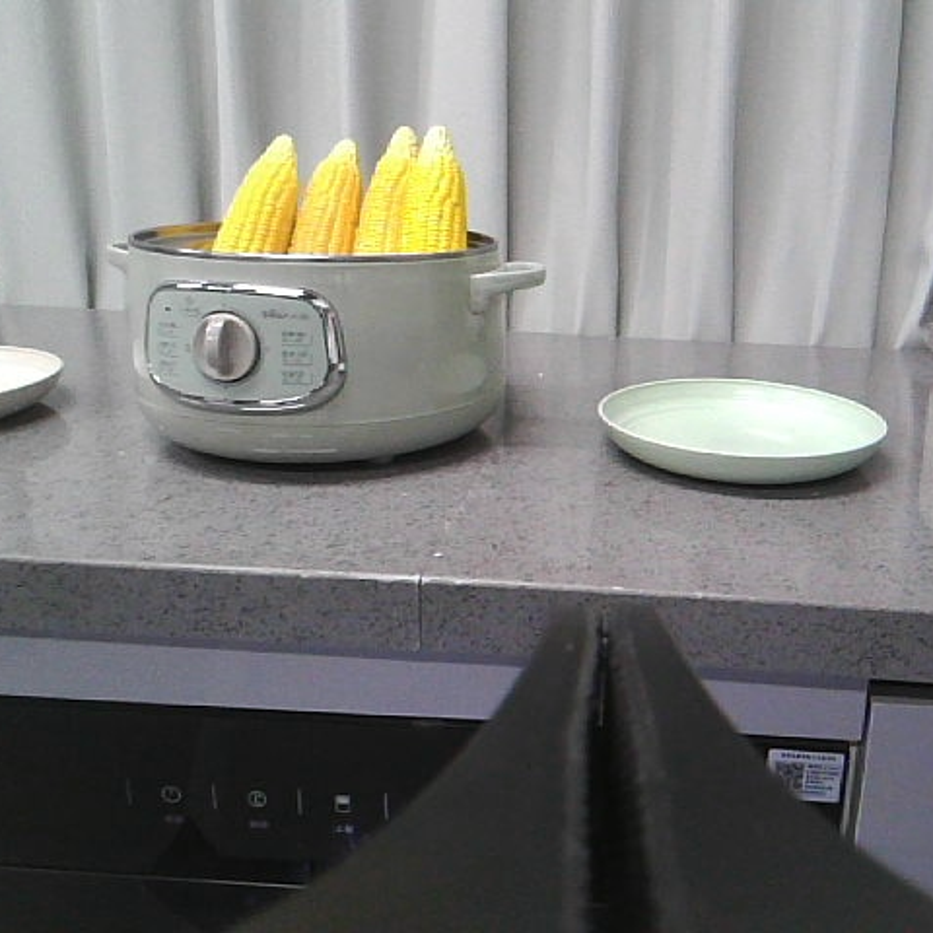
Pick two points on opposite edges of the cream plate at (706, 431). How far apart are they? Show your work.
Physical size ≈ 18.8 cm
Opposite edges: (609, 431), (885, 431)
Apparent size = 885 - 609 = 276 px
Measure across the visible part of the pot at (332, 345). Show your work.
Physical size ≈ 23.0 cm
Opposite edges: (133, 339), (504, 352)
Apparent size = √((504 - 133)² + (352 - 339)²) = 371 px
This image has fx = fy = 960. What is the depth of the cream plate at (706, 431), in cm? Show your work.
Depth = focal length · physical size / apparent size = 960 · 18.8 / 276 = 65.4 cm
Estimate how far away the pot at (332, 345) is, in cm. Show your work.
Depth = focal length · physical size / apparent size = 960 · 23.0 / 371 = 59.5 cm
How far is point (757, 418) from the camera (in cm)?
72.8
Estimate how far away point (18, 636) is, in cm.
50.1
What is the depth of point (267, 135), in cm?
104.8
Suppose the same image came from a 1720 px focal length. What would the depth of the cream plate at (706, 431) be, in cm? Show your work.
Depth = focal length · physical size / apparent size = 1720 · 18.8 / 276 = 117.2 cm
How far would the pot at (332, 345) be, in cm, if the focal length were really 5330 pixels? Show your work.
Depth = focal length · physical size / apparent size = 5330 · 23.0 / 371 = 330.4 cm
